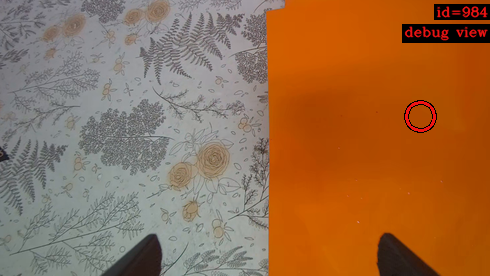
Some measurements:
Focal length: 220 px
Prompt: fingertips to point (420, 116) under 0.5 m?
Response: Yes

